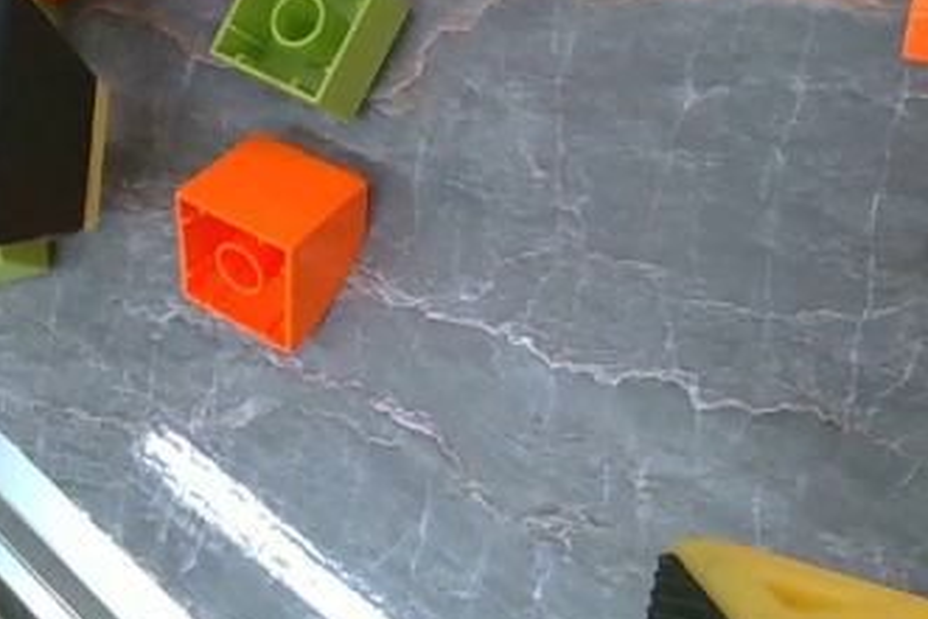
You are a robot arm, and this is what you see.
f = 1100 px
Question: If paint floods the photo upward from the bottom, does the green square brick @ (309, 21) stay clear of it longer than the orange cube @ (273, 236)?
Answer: yes

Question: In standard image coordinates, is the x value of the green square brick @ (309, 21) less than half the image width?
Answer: yes

